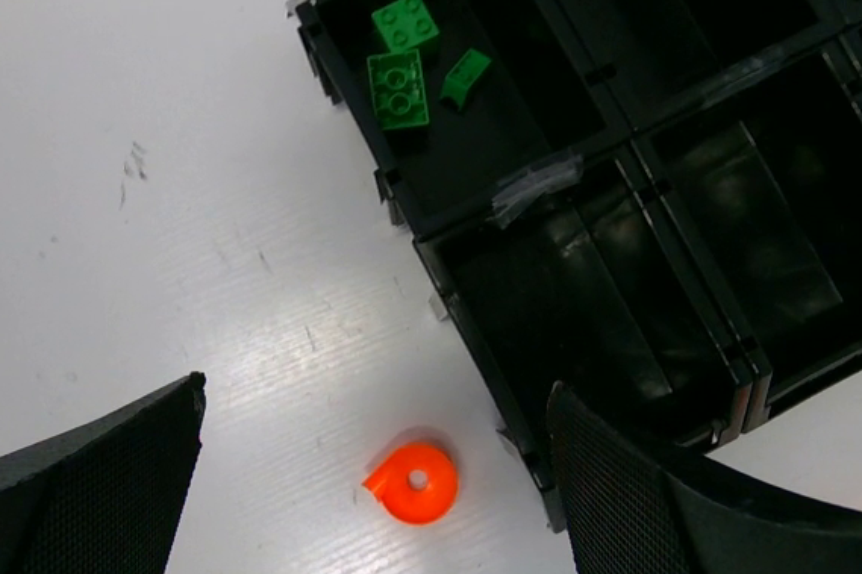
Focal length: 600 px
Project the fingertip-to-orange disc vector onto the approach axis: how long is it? 5.9 centimetres
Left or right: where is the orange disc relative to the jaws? right
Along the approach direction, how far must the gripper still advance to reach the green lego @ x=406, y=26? 28.8 centimetres
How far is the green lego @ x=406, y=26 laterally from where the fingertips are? 0.8 centimetres right
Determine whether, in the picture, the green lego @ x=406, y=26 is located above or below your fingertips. above
